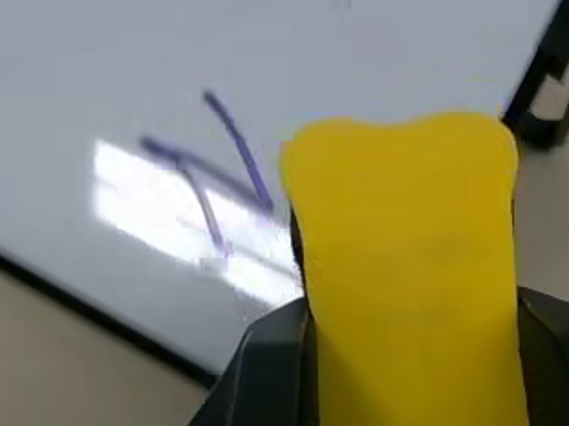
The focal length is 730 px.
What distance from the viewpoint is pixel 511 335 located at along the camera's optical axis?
0.088 m

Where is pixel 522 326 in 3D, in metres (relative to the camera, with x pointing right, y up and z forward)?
(0.030, -0.014, 0.088)

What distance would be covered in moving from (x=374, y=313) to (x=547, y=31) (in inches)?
4.69

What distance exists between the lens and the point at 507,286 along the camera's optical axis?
92 millimetres

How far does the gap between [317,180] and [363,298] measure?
0.020m

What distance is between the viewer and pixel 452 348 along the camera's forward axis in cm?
8.8

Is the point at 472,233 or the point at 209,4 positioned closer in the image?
the point at 472,233

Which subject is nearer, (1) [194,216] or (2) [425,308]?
(2) [425,308]

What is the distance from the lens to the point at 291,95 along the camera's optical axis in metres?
0.191

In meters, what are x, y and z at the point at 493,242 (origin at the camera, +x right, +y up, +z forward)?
(0.028, -0.004, 0.095)

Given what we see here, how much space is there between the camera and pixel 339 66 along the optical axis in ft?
0.625

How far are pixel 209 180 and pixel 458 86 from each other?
67mm

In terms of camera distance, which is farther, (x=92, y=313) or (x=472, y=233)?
(x=92, y=313)

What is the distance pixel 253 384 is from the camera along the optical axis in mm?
73

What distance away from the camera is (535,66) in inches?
7.05

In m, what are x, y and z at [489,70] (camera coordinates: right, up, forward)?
(0.052, 0.036, 0.181)

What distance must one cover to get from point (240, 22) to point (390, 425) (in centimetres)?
14.2

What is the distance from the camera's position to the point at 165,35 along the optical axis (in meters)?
0.206

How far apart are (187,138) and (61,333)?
6.1 centimetres

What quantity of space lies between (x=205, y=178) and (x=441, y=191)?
98 millimetres

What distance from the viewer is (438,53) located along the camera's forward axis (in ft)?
0.608
